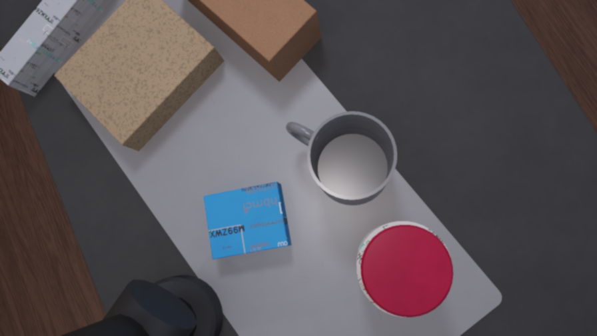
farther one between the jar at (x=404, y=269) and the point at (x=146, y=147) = the point at (x=146, y=147)
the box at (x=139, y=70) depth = 20.6 inches
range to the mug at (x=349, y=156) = 20.3 inches
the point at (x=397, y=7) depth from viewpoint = 21.3 inches
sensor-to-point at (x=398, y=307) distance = 14.5 inches
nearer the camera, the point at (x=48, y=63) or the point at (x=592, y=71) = the point at (x=48, y=63)
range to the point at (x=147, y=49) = 20.7 inches
